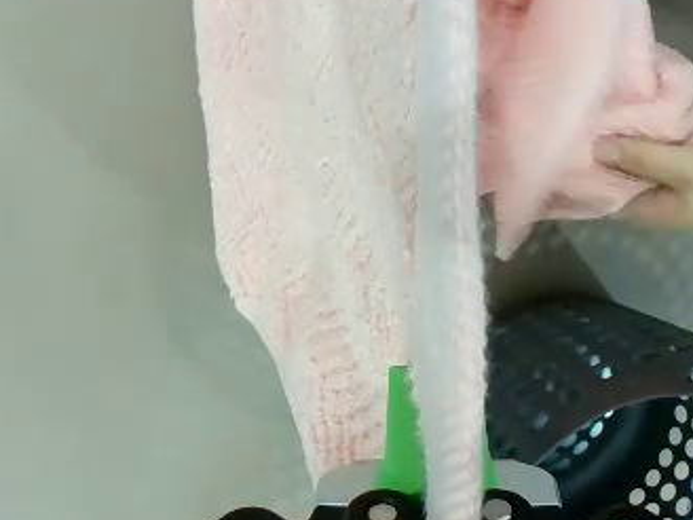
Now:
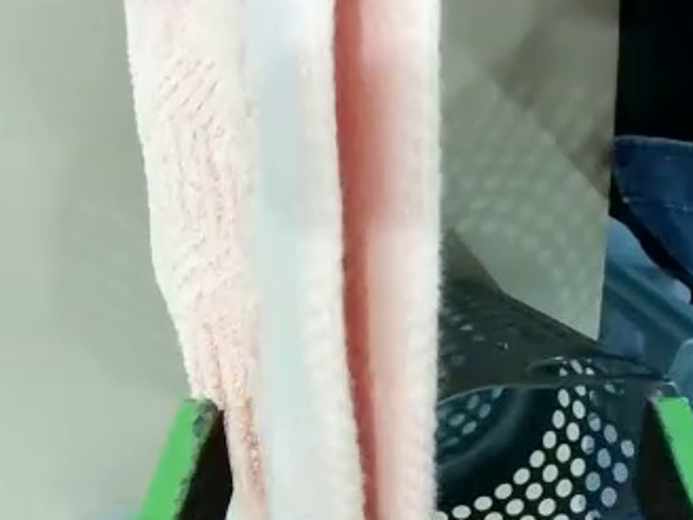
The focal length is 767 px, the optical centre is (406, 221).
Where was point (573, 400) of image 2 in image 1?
[691, 415]
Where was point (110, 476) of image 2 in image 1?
[208, 508]
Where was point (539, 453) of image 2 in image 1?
[655, 472]
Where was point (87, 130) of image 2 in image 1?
[191, 138]
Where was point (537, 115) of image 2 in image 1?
hidden
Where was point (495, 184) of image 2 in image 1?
hidden
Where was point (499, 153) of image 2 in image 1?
hidden
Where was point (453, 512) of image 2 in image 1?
out of view
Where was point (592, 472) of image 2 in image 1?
out of view
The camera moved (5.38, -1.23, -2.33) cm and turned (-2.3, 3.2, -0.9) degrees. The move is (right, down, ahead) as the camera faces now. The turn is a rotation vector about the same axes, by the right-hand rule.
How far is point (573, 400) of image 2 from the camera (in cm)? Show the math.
Same point in image 1: (691, 415)
Lens distortion: too large to triangulate
Estimated depth ≈ 59.5 cm
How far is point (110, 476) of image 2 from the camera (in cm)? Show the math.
Same point in image 1: (208, 508)
Lens distortion: too large to triangulate
Estimated depth ≈ 55.8 cm
